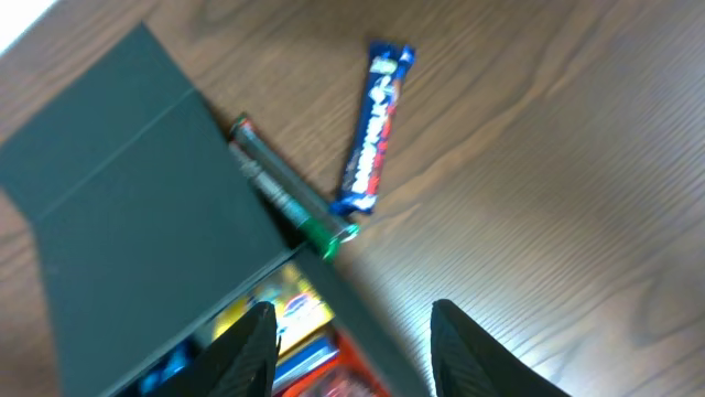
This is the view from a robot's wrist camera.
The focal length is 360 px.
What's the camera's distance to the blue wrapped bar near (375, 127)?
29.0 cm

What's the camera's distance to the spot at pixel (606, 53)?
29.8 cm

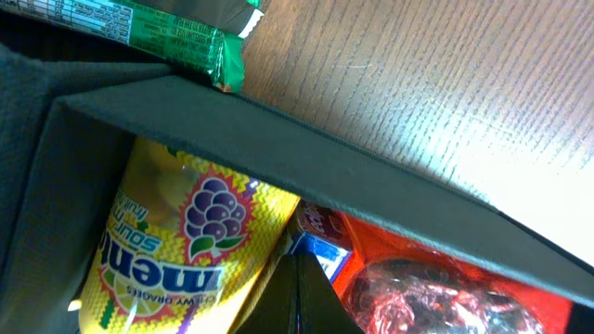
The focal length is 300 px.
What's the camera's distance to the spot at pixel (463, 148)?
15.0 cm

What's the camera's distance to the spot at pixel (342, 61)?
13.0 cm

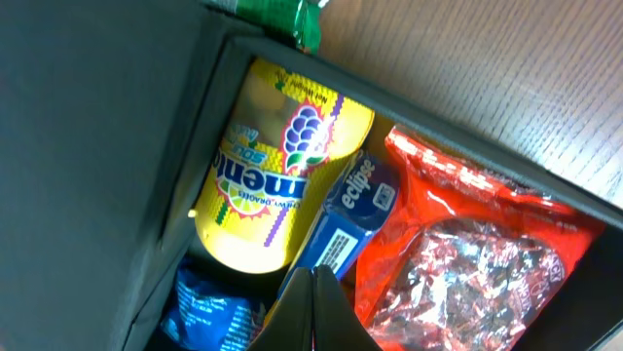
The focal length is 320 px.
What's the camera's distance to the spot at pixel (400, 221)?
13.3 cm

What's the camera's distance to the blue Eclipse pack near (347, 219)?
12.3 cm

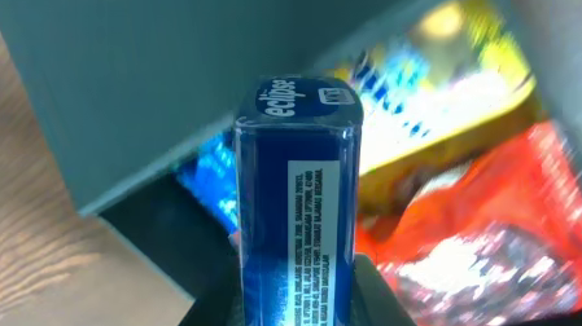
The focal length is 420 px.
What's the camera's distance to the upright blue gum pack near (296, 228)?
6.8 cm

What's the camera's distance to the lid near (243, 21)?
14.0 cm

